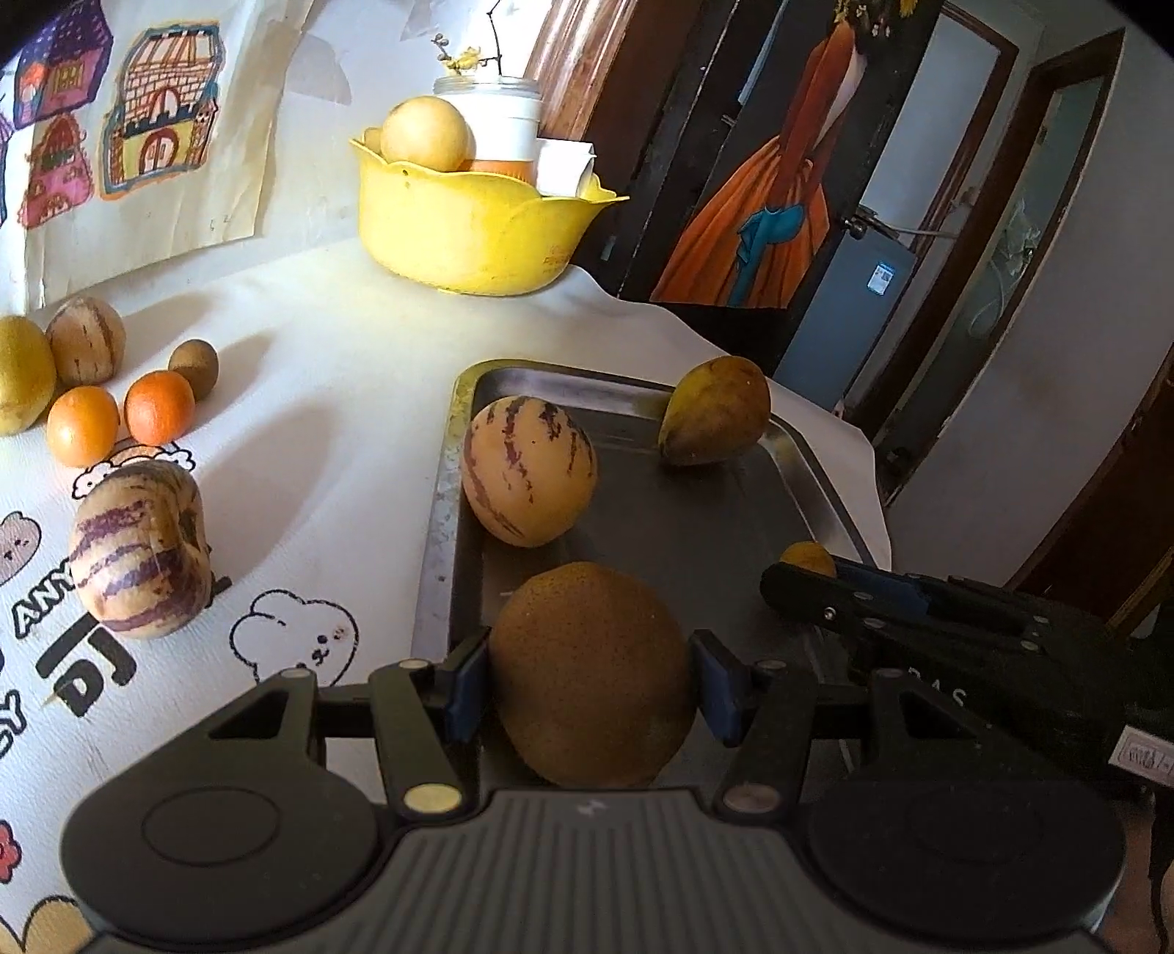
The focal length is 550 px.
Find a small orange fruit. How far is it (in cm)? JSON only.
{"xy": [161, 402], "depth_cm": 16.7}
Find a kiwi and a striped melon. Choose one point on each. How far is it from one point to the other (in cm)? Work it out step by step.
Kiwi: at (593, 680), depth ~ 11.4 cm
Striped melon: at (527, 461), depth ~ 18.3 cm
Offset across the image ~ 5.7 cm
Depth offset = 18.3 - 11.4 = 6.9 cm
Total distance = sqrt(offset across the image**2 + depth offset**2) = sqrt(5.7**2 + 6.9**2) = 8.9 cm
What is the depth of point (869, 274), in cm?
148.9
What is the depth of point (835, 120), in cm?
77.2
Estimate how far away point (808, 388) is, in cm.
178.7
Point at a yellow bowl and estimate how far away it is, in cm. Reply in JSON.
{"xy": [475, 233], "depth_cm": 31.3}
